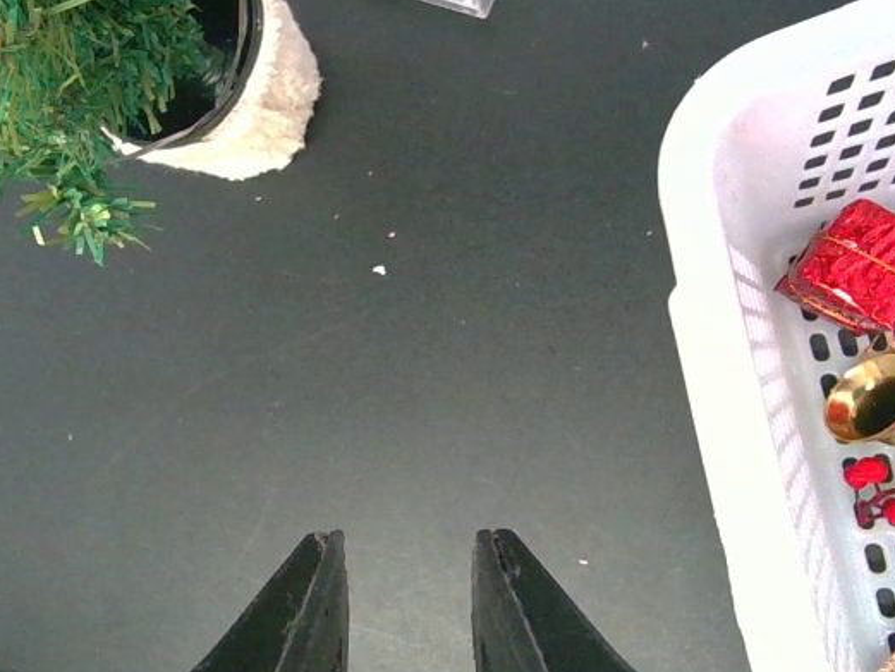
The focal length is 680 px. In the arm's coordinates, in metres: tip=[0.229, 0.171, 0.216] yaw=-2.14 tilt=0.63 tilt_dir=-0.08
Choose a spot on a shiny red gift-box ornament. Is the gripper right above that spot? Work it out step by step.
Shiny red gift-box ornament: pixel (861, 274)
Going straight down, the gripper lands at: (563, 451)
Gap right in the image ~ 0.103 m
Gap up in the image ~ 0.064 m
Image right, in the arm's axes = (cos(yaw), sin(yaw)) = (cos(-2.14), sin(-2.14)) = (-0.539, -0.842)
Image up, in the arm's axes = (-sin(yaw), cos(yaw)) = (0.842, -0.539)
Move = gap right * image right + gap up * image up = 0.103 * (-0.539, -0.842) + 0.064 * (0.842, -0.539) = (-0.002, -0.121) m
Target = tip + move = (0.229, 0.171) + (-0.002, -0.121) = (0.227, 0.050) m
Length of the move = sqrt((-0.002)**2 + (-0.121)**2) = 0.121 m
Lined up (within 0.02 m)? 0.121 >= 0.02, so no
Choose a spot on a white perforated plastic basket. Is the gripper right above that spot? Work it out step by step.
White perforated plastic basket: pixel (821, 116)
Going straight down, the gripper lands at: (563, 451)
Gap right in the image ~ 0.085 m
Gap up in the image ~ 0.106 m
Image right, in the arm's axes = (cos(yaw), sin(yaw)) = (cos(-2.14), sin(-2.14)) = (-0.539, -0.842)
Image up, in the arm's axes = (-sin(yaw), cos(yaw)) = (0.842, -0.539)
Move = gap right * image right + gap up * image up = 0.085 * (-0.539, -0.842) + 0.106 * (0.842, -0.539) = (0.043, -0.129) m
Target = tip + move = (0.229, 0.171) + (0.043, -0.129) = (0.272, 0.042) m
Length of the move = sqrt(0.043**2 + (-0.129)**2) = 0.136 m
Lined up (within 0.02 m)? 0.136 >= 0.02, so no
